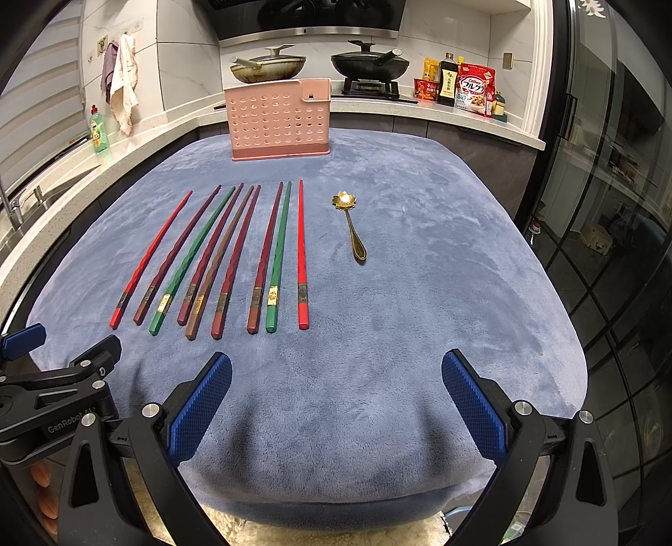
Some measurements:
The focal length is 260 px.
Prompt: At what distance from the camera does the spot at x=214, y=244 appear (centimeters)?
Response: 24.7

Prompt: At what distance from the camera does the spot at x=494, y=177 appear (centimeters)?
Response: 84.6

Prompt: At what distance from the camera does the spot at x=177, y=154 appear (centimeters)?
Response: 50.7

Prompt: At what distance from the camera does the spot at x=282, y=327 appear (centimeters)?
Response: 18.5

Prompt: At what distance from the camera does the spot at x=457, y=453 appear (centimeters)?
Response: 12.2

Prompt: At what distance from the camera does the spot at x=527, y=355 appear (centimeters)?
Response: 16.7

